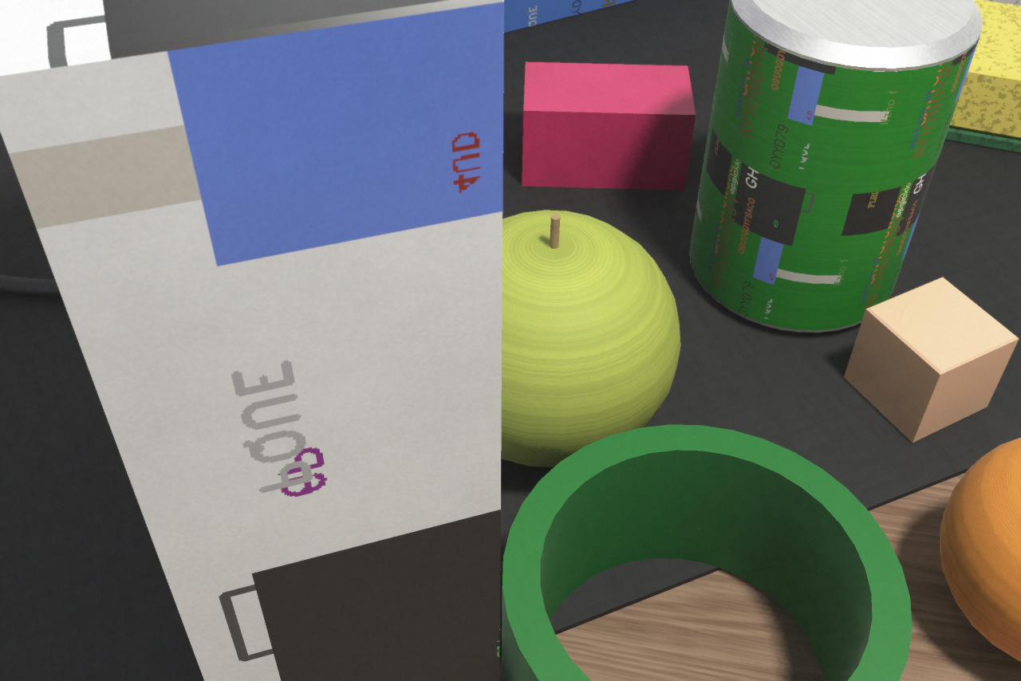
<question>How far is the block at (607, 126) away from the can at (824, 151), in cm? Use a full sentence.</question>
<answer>The distance separating the block at (607, 126) and the can at (824, 151) is roughly 11.2 centimetres.</answer>
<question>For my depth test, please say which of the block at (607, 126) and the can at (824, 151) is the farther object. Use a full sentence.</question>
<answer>Checking the block at (607, 126) against the can at (824, 151), the farther from the camera turns out to be the block.</answer>
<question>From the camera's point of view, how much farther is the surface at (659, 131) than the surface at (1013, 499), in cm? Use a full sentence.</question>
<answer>In this image, the surface at (659, 131) is behind the surface at (1013, 499) by roughly 15.0 centimetres.</answer>
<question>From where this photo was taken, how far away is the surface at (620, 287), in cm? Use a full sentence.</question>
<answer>The z-distance from the camera to the surface at (620, 287) is 29.9 centimetres.</answer>
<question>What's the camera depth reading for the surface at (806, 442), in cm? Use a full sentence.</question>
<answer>The surface at (806, 442) lies at roughly 34.7 centimetres from the camera.</answer>
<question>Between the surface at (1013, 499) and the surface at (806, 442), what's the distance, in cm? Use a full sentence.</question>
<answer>As the crow flies, the surface at (1013, 499) to the surface at (806, 442) is 8.2 centimetres.</answer>
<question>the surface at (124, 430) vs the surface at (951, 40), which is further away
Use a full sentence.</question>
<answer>Comparing how far the surface at (124, 430) and the surface at (951, 40) are from the camera, the farther is the surface at (951, 40).</answer>
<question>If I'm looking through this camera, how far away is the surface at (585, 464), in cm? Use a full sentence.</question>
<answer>From where the picture was taken, the surface at (585, 464) is about 27.8 centimetres away.</answer>
